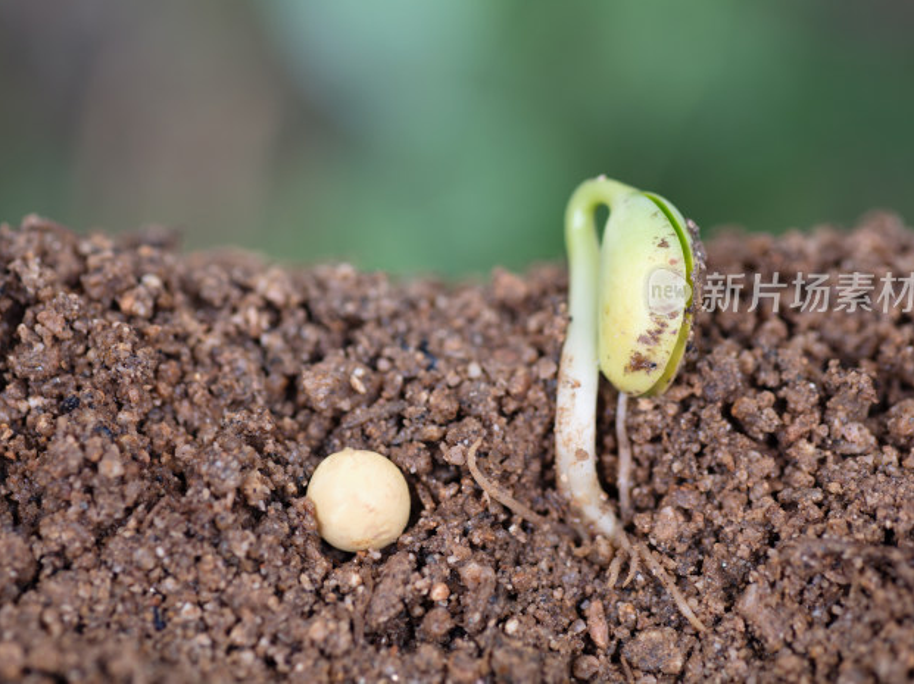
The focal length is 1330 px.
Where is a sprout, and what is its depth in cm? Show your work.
Location: (623, 336)
Opposite edges: (614, 574), (627, 186)
Span in the image = sqrt((627 - 614)^2 + (574 - 186)^2) = 388 px
True span ≈ 2.7 cm
Distance from the camera = focal length * true span / span in the image = 1330 * 2.7 / 388 = 9.3 cm
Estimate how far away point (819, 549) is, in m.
0.088
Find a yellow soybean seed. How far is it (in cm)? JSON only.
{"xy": [359, 500], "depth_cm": 8.9}
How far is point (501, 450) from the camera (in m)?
0.095
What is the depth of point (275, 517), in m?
0.090
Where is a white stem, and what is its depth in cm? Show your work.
Location: (583, 364)
Opposite edges: (583, 184), (583, 517)
Span in the image = 517 - 184 = 333 px
True span ≈ 2.4 cm
Distance from the camera = focal length * true span / span in the image = 1330 * 2.4 / 333 = 9.6 cm
